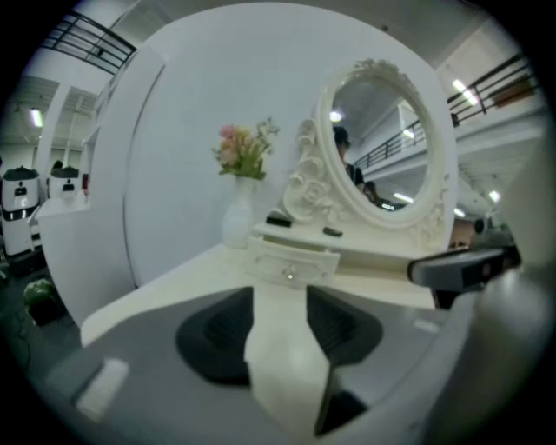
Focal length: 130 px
Between the drawer @ (291, 264) and the spot at pixel (393, 255), which is further from where the shot was taken?
Answer: the spot at pixel (393, 255)
distance camera the spot at pixel (326, 110)
Report lengths in inches. No need to be exact.
Answer: ~12 in
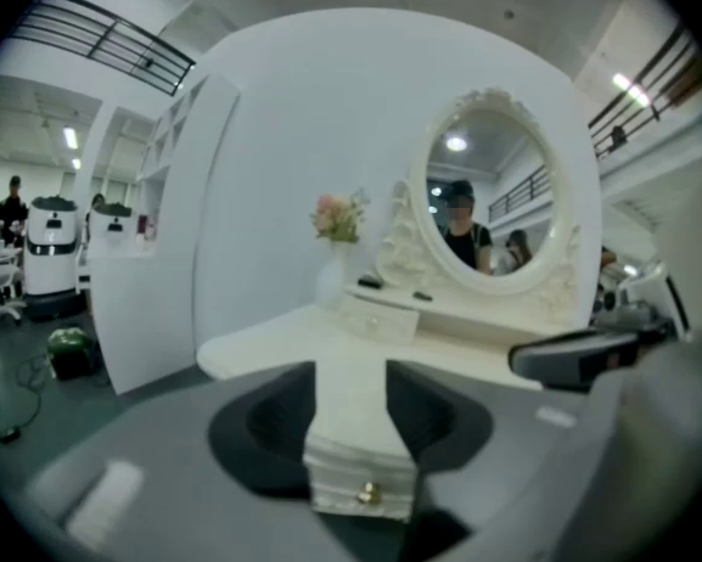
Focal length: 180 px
Between the spot at pixel (251, 260) and the spot at pixel (313, 207), which is further from where the shot was taken?
Answer: the spot at pixel (251, 260)
distance camera the spot at pixel (369, 129)
Report lengths in inches. No need to be exact.
Answer: ~21 in
